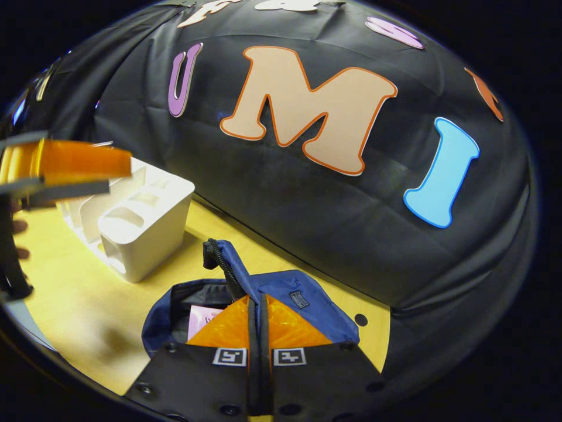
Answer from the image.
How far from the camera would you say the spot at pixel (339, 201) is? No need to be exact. 45 centimeters.
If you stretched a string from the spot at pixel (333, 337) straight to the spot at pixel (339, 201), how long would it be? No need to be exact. 35 centimeters.
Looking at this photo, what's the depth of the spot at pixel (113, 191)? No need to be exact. 32 centimeters.
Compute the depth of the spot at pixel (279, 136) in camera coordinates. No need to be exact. 41 centimeters.
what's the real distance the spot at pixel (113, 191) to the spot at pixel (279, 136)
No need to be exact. 44 centimeters.
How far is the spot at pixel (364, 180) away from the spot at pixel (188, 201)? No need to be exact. 42 centimeters.
